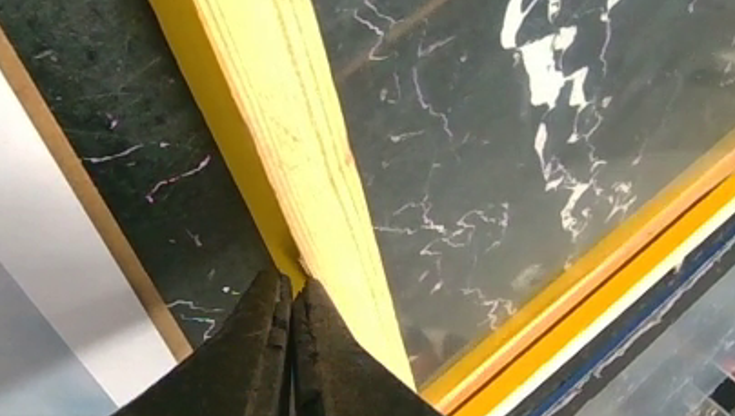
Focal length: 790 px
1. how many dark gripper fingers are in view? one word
two
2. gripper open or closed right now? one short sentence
The gripper is closed or very nearly closed.
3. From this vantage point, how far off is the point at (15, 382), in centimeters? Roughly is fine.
13 centimeters
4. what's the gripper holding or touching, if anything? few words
nothing clearly held, tips at the yellow bar
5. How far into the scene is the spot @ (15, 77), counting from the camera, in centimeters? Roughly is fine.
10 centimeters
